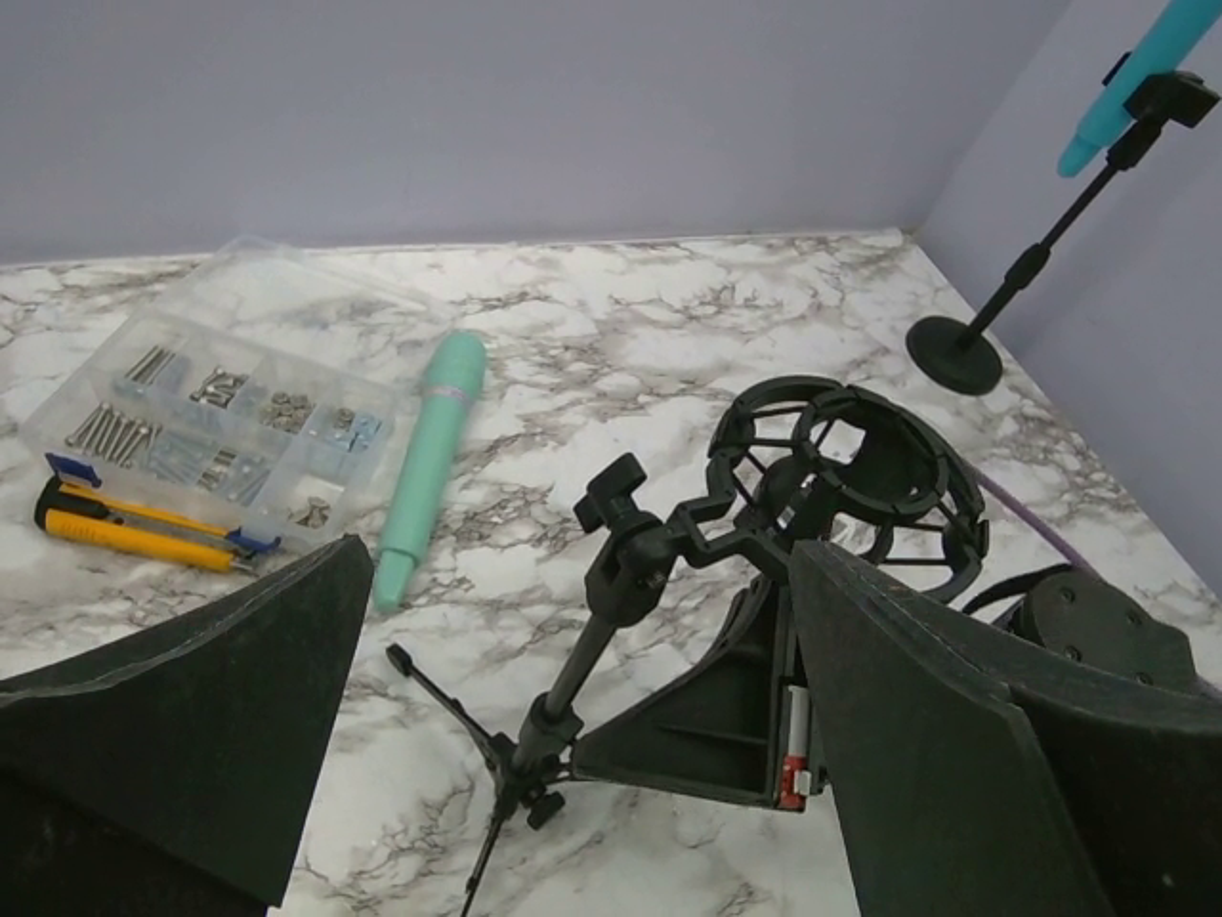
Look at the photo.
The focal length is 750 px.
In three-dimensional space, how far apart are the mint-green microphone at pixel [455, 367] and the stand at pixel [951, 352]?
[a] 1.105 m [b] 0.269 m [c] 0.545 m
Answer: [c] 0.545 m
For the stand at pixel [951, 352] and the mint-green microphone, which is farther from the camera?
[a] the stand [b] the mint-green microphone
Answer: [a] the stand
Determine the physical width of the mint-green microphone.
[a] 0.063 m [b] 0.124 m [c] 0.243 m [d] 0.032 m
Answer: [d] 0.032 m
